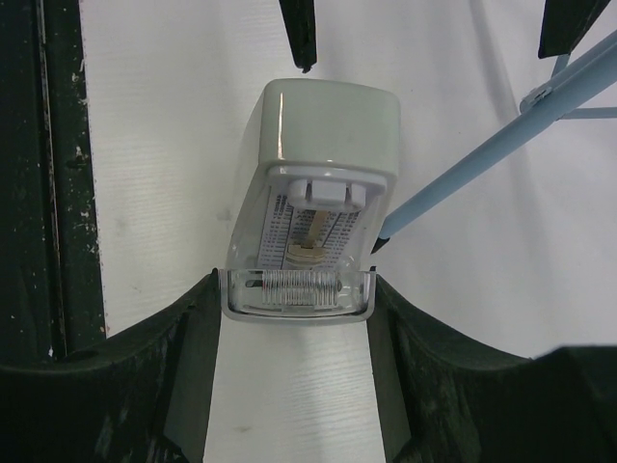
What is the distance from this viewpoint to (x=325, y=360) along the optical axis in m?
0.282

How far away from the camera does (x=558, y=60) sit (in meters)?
0.326

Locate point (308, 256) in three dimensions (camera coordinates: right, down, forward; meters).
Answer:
(-0.001, 0.007, 0.121)

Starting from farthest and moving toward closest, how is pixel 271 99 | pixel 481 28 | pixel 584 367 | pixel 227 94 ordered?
pixel 481 28 → pixel 227 94 → pixel 271 99 → pixel 584 367

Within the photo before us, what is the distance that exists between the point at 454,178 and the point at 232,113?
7.17 inches

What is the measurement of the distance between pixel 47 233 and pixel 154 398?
10.26 inches

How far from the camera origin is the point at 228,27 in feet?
1.038

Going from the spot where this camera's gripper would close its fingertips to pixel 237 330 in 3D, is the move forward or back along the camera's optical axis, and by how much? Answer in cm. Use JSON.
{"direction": "forward", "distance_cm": 12.9}

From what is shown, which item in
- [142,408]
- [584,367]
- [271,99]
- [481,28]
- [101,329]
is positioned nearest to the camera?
[584,367]

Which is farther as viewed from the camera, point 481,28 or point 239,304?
point 481,28

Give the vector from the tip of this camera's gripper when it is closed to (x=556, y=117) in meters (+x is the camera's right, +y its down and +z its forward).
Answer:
(0.120, -0.074, 0.025)

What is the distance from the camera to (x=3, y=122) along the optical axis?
0.933 ft

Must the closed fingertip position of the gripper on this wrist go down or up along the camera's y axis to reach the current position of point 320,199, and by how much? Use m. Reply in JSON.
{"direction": "up", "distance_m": 0.029}

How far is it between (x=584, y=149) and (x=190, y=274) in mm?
357

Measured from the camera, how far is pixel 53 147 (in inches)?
11.38

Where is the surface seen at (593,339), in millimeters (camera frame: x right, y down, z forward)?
(233, 87, 308)

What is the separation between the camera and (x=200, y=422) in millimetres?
109

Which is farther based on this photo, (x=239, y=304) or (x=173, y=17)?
(x=173, y=17)

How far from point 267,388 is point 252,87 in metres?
0.236

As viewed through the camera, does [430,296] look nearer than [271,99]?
No

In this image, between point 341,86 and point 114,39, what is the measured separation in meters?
0.289

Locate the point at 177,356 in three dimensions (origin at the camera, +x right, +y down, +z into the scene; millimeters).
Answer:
(-32, 29, 90)

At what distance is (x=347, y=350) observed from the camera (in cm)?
28.5

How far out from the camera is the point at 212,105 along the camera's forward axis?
30.4 centimetres

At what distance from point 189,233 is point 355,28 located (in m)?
0.227

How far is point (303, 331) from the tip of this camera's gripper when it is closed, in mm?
145

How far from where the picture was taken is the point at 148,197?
0.942 ft
